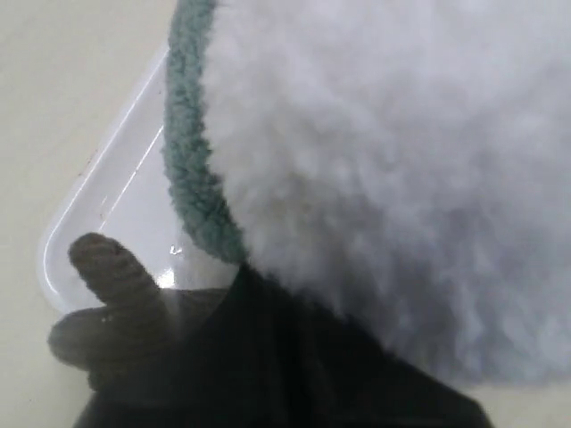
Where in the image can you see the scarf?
[187, 178]

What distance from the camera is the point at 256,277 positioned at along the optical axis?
100mm

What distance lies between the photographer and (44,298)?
221 mm

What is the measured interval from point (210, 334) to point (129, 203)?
161 mm

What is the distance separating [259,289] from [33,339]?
0.181m

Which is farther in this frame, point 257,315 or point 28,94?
point 28,94

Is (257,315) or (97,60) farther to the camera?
(97,60)

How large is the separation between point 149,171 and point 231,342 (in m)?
0.165

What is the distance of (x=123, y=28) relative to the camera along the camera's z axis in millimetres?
228

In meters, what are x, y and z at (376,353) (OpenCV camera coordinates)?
(0.015, 0.026, 0.073)

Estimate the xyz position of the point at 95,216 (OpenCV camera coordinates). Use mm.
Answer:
(-94, 11, 222)

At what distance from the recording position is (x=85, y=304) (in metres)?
0.219

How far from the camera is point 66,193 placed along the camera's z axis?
8.75 inches

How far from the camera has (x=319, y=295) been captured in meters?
0.088

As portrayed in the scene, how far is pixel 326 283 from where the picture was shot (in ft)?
0.283

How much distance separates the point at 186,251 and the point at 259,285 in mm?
130

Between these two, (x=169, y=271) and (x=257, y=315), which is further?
(x=169, y=271)

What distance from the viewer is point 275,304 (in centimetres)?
8.9
